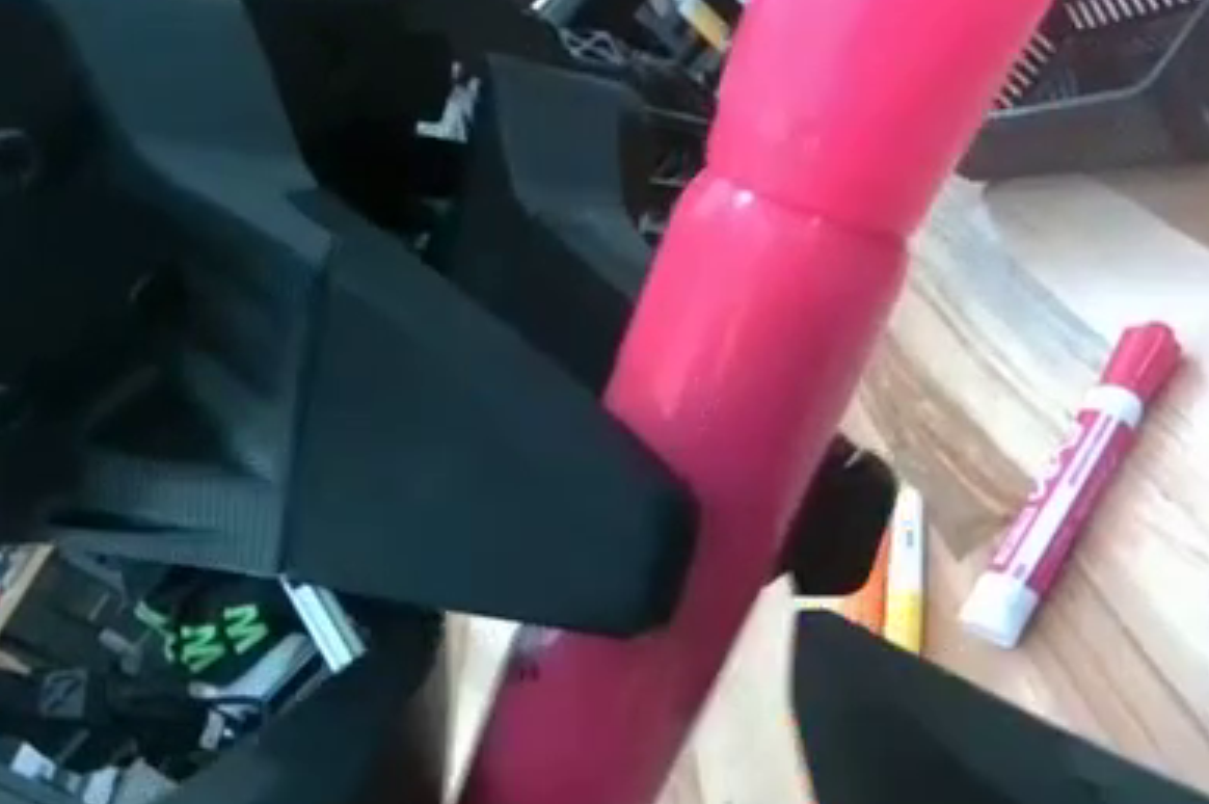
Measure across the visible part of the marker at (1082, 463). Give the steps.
Actual span: about 12.1 cm
Endpoints: (982, 637), (1163, 324)
Span in pixels = sqrt((1163 - 982)^2 + (637 - 324)^2) = 362 px
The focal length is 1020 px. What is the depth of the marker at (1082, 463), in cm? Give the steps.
Depth = focal length * actual span / span in pixels = 1020 * 12.1 / 362 = 34.1 cm
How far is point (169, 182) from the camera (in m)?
0.088
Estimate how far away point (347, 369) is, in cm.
8.2
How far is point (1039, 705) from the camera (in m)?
0.305
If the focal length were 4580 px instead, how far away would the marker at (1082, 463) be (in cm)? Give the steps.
Depth = focal length * actual span / span in pixels = 4580 * 12.1 / 362 = 153.1 cm
